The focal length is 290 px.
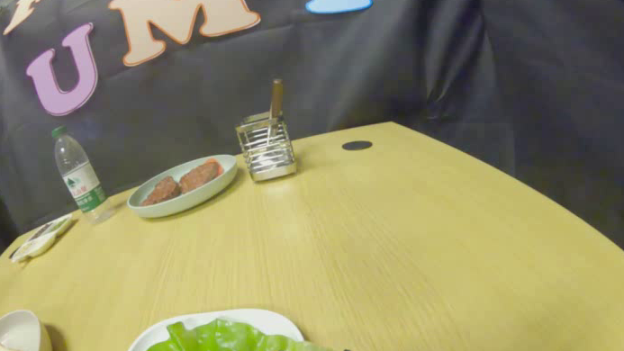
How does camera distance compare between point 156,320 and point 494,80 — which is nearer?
point 156,320

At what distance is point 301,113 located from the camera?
792mm

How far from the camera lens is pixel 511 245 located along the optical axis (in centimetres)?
23.4

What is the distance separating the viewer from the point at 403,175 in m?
0.436

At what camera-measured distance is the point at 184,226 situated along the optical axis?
1.354 feet

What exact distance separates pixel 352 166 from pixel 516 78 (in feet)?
1.993

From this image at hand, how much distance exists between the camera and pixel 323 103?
0.781 meters

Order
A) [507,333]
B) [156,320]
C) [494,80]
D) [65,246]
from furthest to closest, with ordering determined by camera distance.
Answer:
1. [494,80]
2. [65,246]
3. [156,320]
4. [507,333]

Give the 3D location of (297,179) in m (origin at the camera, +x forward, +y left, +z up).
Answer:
(0.499, 0.024, -0.007)

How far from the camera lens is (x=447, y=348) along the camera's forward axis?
0.476 feet

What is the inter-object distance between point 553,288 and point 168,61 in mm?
933

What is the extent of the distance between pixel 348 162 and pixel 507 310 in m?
0.400

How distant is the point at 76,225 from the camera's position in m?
0.553

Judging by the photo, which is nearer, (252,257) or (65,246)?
(252,257)

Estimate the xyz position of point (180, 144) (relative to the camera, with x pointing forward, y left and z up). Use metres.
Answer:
(0.797, 0.375, 0.120)

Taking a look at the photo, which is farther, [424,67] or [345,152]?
[424,67]

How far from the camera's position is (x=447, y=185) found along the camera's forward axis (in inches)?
14.82

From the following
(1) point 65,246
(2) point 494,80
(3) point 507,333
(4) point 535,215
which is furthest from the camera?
(2) point 494,80

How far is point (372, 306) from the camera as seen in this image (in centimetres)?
19.9

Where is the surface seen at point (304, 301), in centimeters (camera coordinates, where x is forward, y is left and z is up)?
(21.8, 0.6, -11.5)

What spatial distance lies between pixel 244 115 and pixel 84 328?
69.3cm

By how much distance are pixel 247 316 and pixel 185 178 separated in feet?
1.435

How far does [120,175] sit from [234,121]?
414 millimetres
